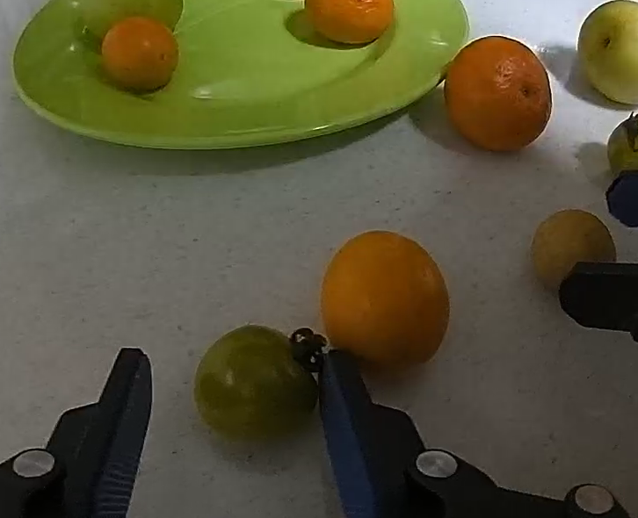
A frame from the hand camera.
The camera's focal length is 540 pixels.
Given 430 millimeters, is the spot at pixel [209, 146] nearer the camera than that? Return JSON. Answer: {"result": true}
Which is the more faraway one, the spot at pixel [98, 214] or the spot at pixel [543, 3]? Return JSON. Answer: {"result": "spot at pixel [543, 3]"}
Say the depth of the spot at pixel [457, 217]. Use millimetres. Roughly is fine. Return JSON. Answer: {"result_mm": 179}
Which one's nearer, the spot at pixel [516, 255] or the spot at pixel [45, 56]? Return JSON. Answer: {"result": "spot at pixel [516, 255]"}
